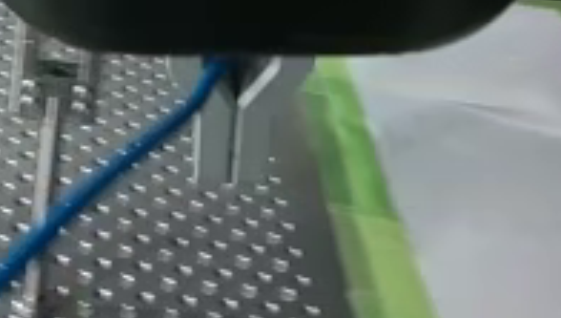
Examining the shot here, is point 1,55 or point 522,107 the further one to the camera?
point 522,107

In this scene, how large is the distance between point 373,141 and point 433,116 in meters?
0.08

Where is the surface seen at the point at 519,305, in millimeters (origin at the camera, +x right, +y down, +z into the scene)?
(122, 75, 475)

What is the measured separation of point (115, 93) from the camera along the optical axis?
53.7 centimetres

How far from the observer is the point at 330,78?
621 millimetres

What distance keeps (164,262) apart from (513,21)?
1.623ft

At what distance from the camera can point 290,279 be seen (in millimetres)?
439

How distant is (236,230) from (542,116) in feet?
1.01

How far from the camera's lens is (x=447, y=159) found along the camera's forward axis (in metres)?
0.58

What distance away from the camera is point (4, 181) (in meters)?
0.44

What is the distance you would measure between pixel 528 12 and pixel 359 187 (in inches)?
15.40

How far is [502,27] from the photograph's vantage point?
0.79m

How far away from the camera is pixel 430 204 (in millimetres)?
528

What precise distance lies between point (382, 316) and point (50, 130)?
7.64 inches

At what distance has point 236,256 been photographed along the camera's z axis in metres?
0.44

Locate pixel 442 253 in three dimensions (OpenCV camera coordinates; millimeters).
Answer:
(87, 51, 492)

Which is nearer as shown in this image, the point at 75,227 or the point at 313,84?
the point at 75,227

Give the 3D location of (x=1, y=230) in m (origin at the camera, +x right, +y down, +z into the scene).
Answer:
(-0.135, 0.035, 0.412)

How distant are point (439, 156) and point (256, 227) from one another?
0.17 metres

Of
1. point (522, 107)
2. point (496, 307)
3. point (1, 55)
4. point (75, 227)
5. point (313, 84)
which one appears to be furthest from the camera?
point (522, 107)

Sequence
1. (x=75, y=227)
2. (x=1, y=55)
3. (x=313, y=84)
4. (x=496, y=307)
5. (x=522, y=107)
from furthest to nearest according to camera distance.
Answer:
(x=522, y=107) > (x=313, y=84) > (x=1, y=55) > (x=496, y=307) > (x=75, y=227)

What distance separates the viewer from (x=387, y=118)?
597 millimetres

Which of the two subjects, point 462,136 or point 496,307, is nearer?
point 496,307
